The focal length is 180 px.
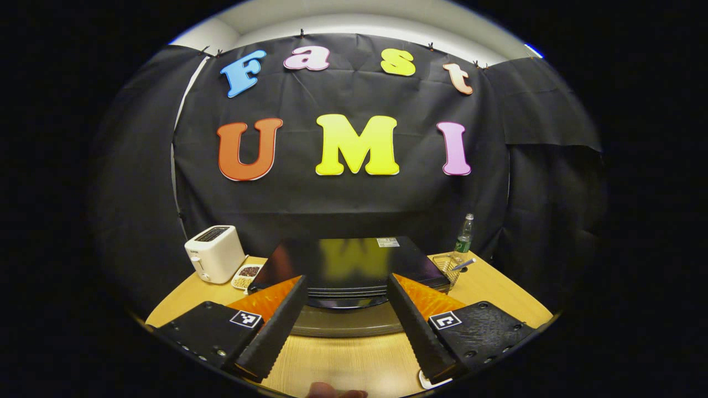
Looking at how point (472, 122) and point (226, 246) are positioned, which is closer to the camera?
point (226, 246)

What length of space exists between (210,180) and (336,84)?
73.9 centimetres

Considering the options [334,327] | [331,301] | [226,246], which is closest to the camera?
[331,301]

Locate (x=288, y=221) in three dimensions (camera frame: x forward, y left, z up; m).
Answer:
(0.685, 0.264, -0.082)

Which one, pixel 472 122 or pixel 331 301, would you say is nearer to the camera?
pixel 331 301

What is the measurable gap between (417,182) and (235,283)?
789 mm

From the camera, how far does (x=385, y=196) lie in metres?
0.705

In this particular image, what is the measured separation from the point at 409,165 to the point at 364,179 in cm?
20.3

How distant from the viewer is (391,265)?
28.1 centimetres

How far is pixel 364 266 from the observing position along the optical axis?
282 mm

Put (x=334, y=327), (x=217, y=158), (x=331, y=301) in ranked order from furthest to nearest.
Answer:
(x=217, y=158) > (x=334, y=327) > (x=331, y=301)

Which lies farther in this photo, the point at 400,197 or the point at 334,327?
the point at 400,197

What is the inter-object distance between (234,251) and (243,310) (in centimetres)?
56.9

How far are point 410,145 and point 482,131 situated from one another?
428 mm

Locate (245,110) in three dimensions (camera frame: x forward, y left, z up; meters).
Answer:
(0.573, 0.479, 0.473)

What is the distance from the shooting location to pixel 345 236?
2.358ft

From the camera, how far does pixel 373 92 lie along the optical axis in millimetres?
643

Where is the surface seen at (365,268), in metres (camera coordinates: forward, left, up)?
(0.273, -0.021, -0.122)

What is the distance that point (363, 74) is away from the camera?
61.3 cm

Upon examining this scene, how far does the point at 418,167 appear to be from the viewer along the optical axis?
27.47 inches

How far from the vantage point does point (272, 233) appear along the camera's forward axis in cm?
68.5

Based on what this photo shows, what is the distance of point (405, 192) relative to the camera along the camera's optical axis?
706mm

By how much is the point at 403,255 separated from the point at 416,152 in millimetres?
554
